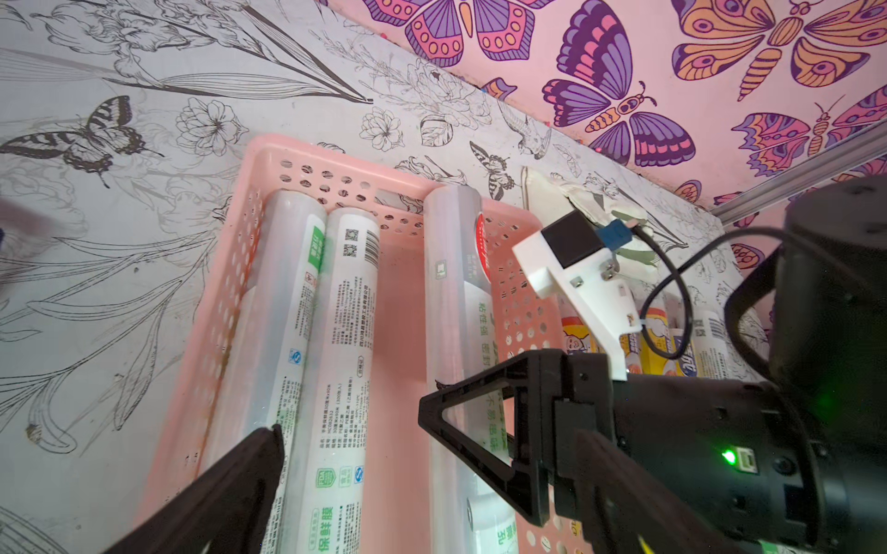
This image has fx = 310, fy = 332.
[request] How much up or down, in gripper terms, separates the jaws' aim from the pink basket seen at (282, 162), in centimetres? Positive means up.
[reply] 5.2
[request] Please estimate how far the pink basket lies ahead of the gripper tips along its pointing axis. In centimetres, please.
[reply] 17.3
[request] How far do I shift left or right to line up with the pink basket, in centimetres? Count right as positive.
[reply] -10.7
